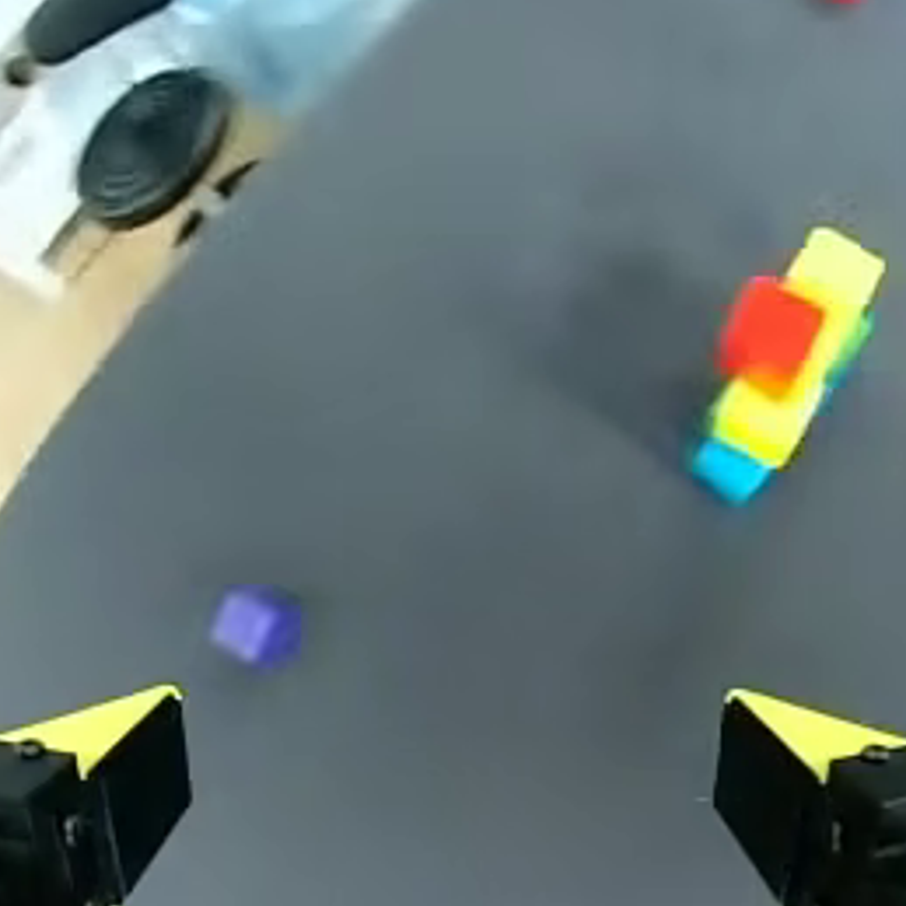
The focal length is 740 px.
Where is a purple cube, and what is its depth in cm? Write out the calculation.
Pixel: (253, 624)
Edge pixels: (214, 611), (301, 640)
Apparent size = √((301 - 214)² + (640 - 611)²) = 92 px
Actual size ≈ 4.7 cm
Depth = focal length · actual size / apparent size = 740 · 4.7 / 92 = 37.8 cm
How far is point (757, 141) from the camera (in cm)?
37.7
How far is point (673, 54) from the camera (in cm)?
40.7
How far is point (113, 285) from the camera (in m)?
1.469
